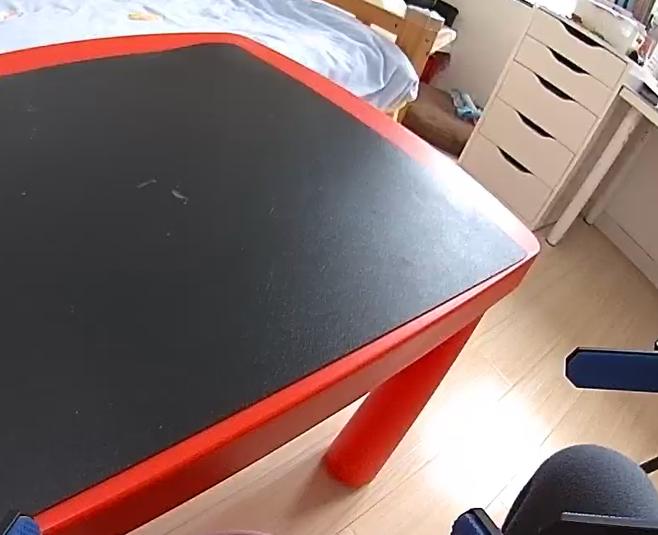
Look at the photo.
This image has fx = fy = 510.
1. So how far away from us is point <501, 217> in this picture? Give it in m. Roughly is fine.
about 0.47 m
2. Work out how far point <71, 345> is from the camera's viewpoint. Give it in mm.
about 217 mm
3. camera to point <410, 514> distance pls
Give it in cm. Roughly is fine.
about 72 cm
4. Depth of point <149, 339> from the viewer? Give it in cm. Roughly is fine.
about 23 cm
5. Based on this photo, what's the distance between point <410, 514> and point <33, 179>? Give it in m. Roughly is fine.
about 0.69 m
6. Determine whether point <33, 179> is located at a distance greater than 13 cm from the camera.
yes
